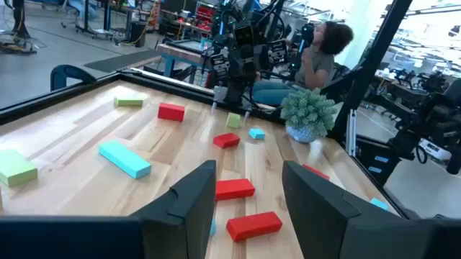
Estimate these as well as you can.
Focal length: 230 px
Would it be wrong to deny that the yellow-green block seen at (18, 170) is to the left of the red block seen at (247, 226), from the camera's perspective? Answer: yes
If the red block seen at (247, 226) should be pushed toward the yellow-green block seen at (18, 170), do the fingers go on its right or left side in the camera image? Answer: right
